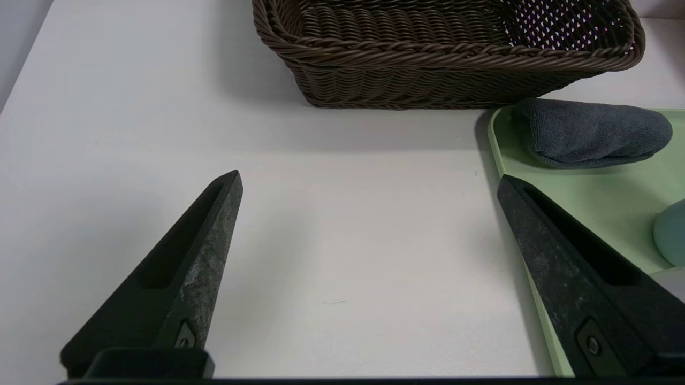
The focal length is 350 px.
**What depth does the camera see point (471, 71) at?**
261 mm.

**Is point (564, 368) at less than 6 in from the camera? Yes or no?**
No.

